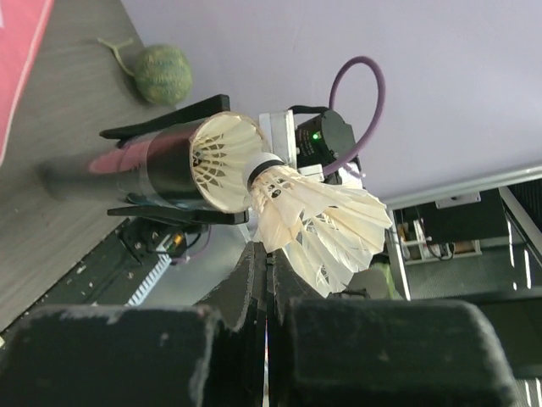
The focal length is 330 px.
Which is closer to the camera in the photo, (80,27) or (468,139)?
(80,27)

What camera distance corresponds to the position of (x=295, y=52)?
721mm

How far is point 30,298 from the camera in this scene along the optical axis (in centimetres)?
42.8

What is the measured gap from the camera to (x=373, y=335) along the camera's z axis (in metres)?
0.032

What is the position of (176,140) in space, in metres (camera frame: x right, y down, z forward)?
(-0.063, -0.043, 0.218)

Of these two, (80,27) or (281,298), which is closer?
(281,298)

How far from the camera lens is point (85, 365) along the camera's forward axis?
30mm

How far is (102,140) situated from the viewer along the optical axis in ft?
1.938

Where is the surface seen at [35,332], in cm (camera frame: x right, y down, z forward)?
(-2.3, 1.2, 3.2)

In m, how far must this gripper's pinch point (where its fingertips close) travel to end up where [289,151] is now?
0.124

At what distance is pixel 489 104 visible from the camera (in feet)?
2.237

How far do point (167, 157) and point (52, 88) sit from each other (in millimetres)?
438

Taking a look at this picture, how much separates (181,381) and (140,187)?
251mm

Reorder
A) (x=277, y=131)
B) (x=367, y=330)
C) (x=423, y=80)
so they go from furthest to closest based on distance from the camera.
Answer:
(x=423, y=80) → (x=277, y=131) → (x=367, y=330)

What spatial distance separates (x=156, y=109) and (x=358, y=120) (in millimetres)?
456

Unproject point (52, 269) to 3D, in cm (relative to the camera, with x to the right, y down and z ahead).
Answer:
(-30.8, 9.0, 46.2)

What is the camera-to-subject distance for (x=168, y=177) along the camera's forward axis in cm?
22.4

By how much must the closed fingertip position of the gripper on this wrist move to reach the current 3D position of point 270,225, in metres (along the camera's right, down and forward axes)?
(0.003, -0.009, 0.009)

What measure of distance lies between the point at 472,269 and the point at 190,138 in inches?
184.38

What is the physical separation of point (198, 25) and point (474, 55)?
57.8 cm

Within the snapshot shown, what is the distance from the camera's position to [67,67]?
21.82 inches

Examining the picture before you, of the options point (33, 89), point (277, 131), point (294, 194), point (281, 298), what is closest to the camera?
point (281, 298)

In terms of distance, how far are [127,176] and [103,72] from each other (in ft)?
1.533

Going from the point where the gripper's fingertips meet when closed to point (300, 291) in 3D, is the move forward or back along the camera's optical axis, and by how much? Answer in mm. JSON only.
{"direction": "back", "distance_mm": 62}

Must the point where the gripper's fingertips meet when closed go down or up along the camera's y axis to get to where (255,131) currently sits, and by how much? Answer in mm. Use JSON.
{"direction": "up", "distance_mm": 70}

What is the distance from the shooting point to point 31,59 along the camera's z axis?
0.489 meters

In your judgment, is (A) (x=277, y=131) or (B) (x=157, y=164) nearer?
(B) (x=157, y=164)
